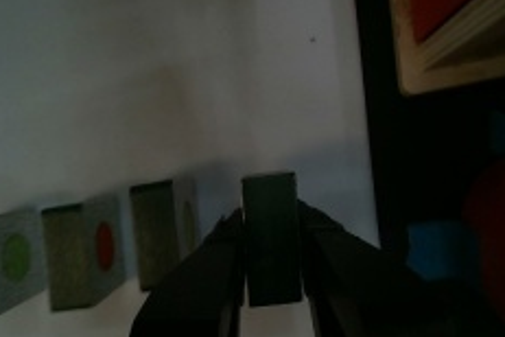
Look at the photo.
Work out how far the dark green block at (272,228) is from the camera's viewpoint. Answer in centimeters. 11.5 centimeters
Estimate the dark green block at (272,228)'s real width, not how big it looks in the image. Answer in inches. 0.7 inches
